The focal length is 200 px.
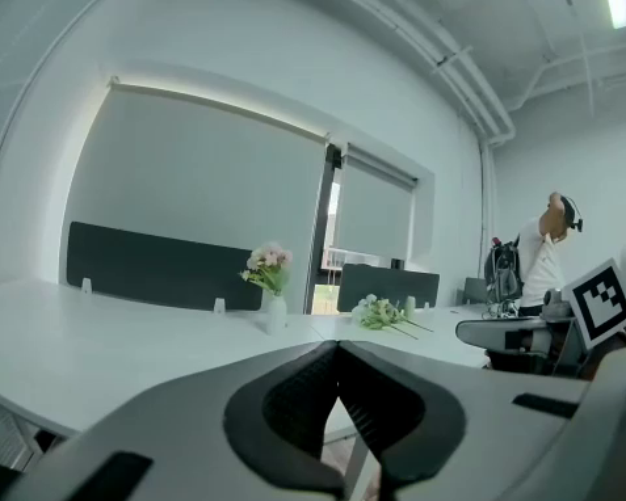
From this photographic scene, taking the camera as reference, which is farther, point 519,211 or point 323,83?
point 519,211

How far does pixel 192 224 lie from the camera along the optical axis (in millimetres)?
803

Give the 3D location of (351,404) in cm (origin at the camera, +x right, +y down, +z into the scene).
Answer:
(1.9, 8.4, 9.0)

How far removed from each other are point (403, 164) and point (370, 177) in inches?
10.72

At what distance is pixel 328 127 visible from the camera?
0.99 metres

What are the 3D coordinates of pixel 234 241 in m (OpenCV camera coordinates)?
(-0.359, -0.038, 0.882)

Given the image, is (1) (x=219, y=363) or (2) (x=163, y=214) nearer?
(1) (x=219, y=363)

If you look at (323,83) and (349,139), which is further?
(349,139)

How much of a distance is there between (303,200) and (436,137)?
4.187 ft

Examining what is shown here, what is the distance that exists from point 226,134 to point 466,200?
6.479ft

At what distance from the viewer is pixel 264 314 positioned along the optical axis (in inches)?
30.57

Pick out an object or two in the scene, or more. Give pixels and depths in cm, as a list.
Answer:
- vase (274, 312): 59.5 cm

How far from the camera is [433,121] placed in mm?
1293

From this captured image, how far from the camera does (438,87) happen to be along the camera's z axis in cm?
134.1

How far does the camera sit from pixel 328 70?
0.89 m

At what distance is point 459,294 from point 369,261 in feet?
3.13

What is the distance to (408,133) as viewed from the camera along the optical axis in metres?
1.15

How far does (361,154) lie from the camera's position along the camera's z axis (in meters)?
1.17
